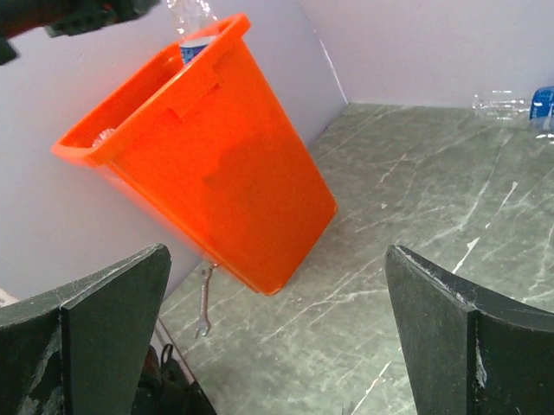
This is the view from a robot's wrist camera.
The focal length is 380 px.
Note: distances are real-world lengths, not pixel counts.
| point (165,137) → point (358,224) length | 36.7 cm |
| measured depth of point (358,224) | 67.1 cm |
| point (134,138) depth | 45.1 cm |
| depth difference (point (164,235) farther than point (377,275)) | 26.1 cm |
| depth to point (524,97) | 61.8 cm |
